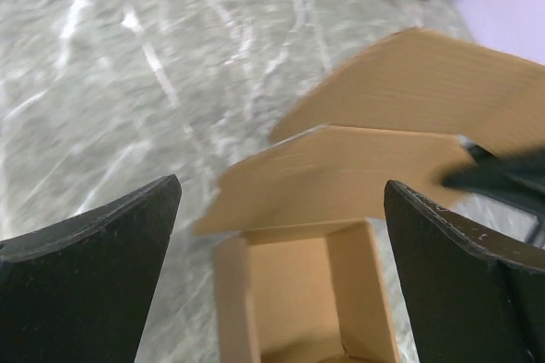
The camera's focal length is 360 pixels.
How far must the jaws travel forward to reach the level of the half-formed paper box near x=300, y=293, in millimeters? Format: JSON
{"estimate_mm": 12}

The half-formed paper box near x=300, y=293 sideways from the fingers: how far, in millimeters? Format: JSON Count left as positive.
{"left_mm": -11}

